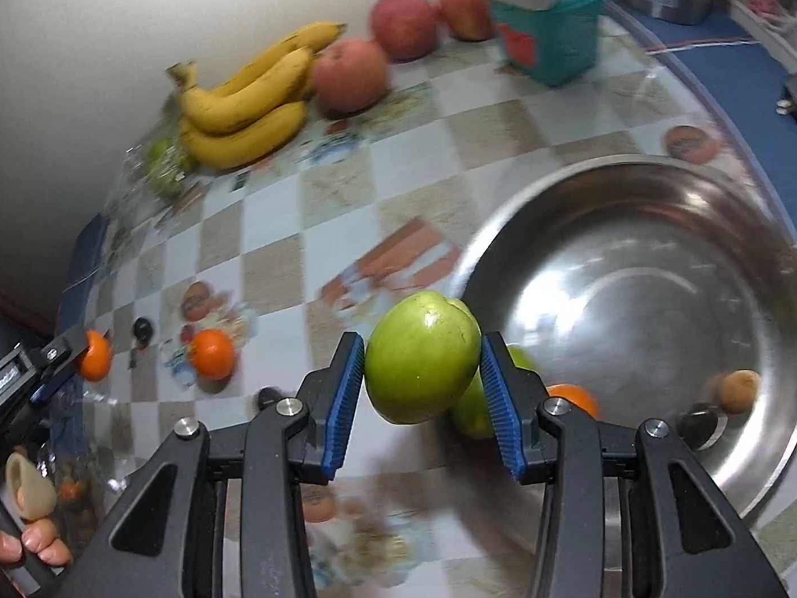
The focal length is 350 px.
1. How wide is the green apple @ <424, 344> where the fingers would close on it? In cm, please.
Approximately 4.5 cm.
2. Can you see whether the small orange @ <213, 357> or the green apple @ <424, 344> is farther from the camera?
The small orange, by depth.
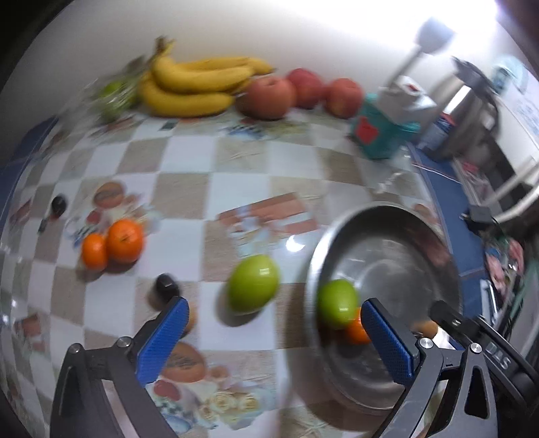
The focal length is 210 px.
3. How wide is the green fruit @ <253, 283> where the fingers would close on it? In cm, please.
Approximately 4.9 cm.
